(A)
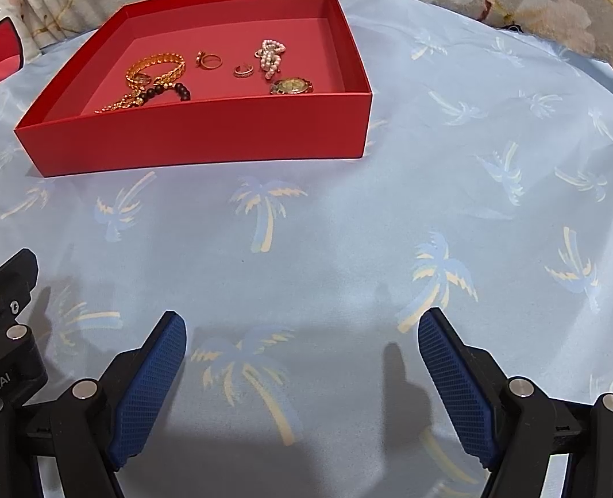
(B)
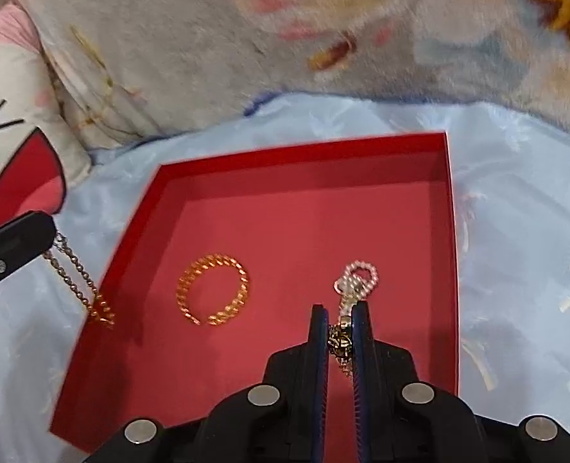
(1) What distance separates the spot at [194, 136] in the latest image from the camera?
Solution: Approx. 17.1 inches
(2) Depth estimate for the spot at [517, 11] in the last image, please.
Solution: Approx. 7.6 inches
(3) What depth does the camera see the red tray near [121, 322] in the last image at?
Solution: Approx. 11.2 inches
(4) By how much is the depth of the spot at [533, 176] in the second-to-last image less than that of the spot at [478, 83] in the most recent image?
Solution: 2.1 inches
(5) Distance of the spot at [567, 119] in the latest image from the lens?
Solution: Approx. 9.4 inches
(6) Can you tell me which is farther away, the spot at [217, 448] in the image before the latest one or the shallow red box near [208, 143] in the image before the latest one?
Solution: The shallow red box near [208, 143] in the image before the latest one
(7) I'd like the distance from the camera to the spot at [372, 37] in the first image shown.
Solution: Approx. 11.7 inches
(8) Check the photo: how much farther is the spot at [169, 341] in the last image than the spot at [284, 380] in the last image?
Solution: Approx. 7.7 inches
